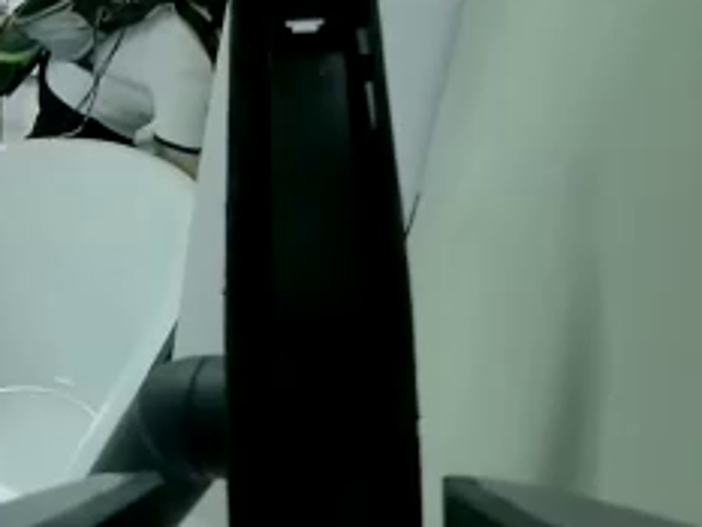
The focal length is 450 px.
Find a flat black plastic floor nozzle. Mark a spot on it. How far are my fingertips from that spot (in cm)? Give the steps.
Where the fingertips would meet: pixel (272, 460), depth ~ 10.7 cm
Flat black plastic floor nozzle: pixel (320, 411), depth ~ 9.9 cm
Ahead = object depth - fingertip depth = 9.9 - 10.7 = -0.8 cm
Right of the fingertips ~ 1.2 cm
Down from the fingertips ~ -1.6 cm
Total distance = sqrt(ahead**2 + right**2 + down**2) = sqrt((-0.8)**2 + 1.2**2 + (-1.6)**2) = 2.2 cm
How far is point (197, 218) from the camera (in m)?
0.431
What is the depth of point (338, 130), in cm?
11.4
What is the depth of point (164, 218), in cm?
95.1
